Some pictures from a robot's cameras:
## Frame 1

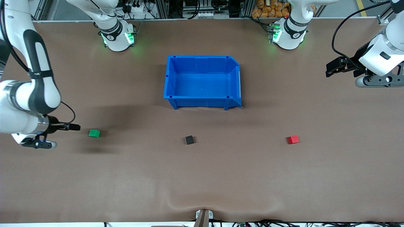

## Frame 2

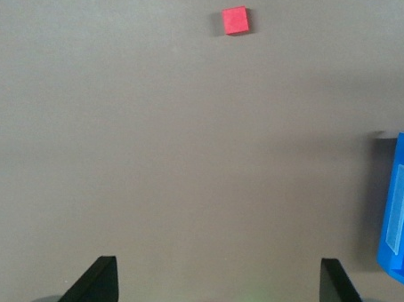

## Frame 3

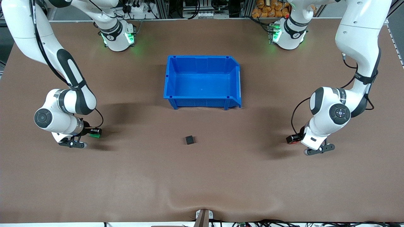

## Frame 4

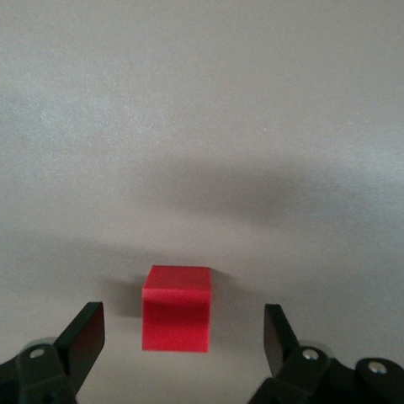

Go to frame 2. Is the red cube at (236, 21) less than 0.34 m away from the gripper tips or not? Nope.
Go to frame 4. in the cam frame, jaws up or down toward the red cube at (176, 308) up
